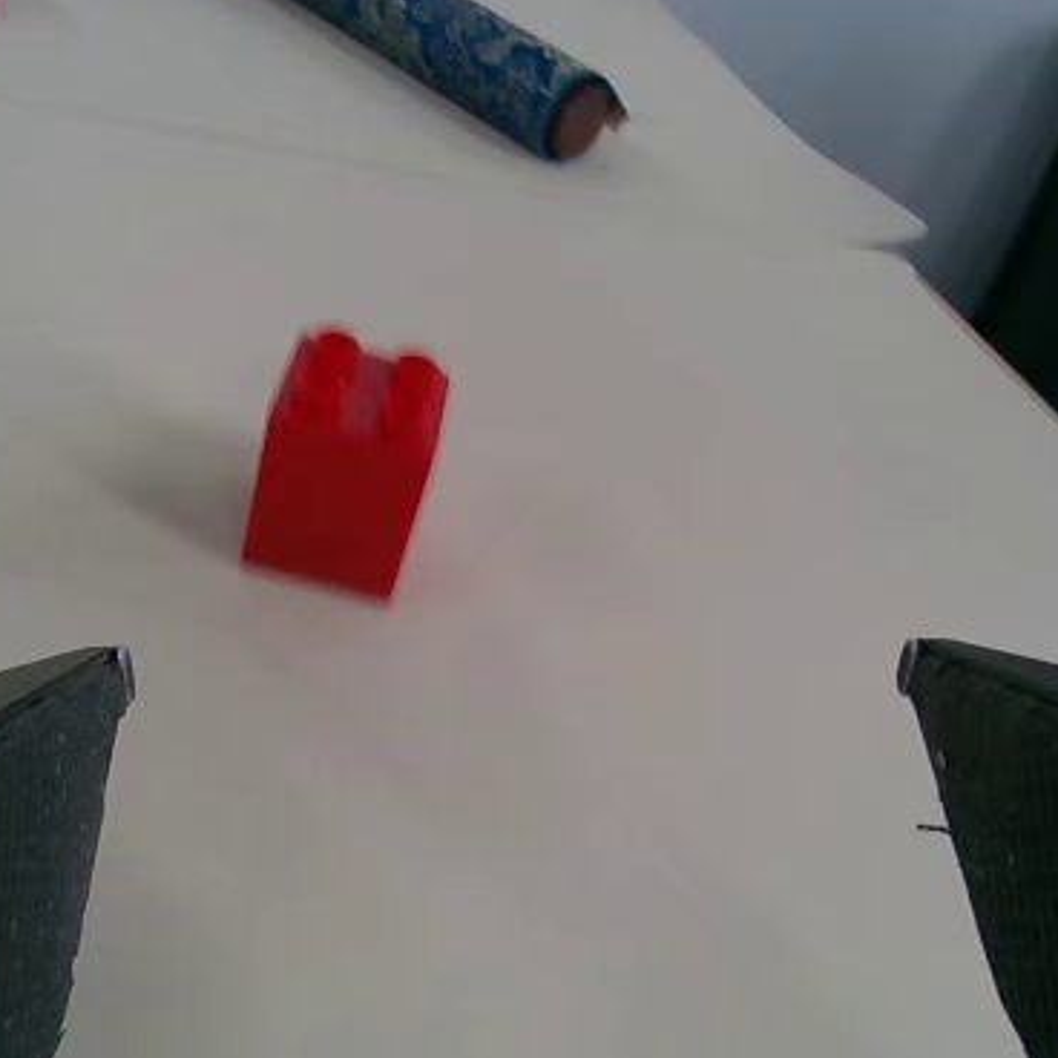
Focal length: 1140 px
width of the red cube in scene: 31 millimetres
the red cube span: 47 millimetres
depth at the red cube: 211 millimetres
